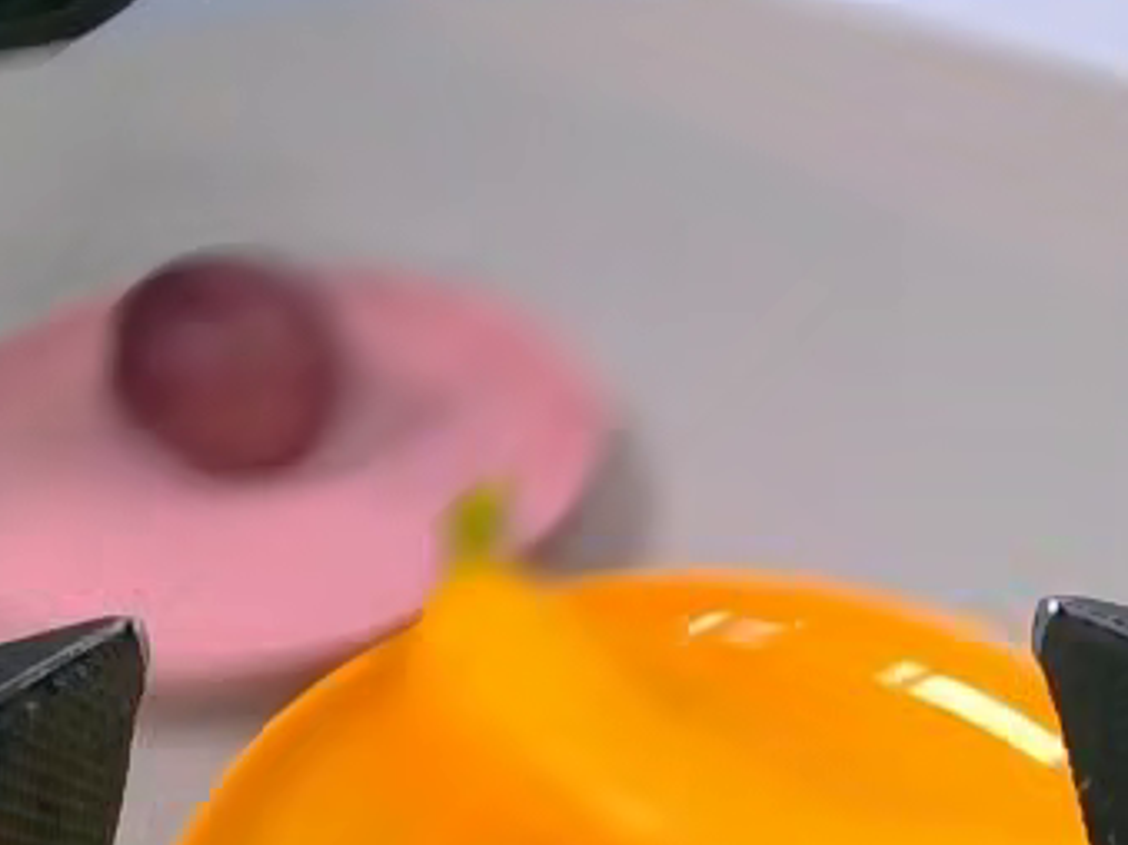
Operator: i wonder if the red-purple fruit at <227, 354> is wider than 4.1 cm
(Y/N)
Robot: Y
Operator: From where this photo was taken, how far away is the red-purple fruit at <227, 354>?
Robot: I'd say 35.1 cm.
